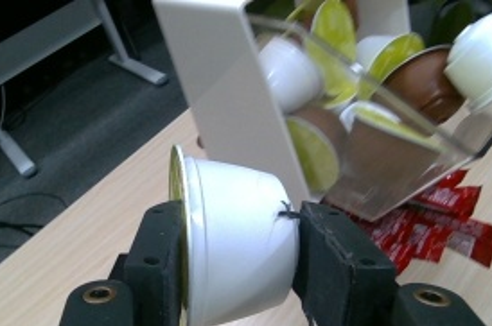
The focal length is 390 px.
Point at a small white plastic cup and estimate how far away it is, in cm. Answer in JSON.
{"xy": [288, 67], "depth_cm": 19.3}
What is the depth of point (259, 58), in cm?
19.0
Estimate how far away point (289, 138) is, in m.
0.217
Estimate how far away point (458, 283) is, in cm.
32.1
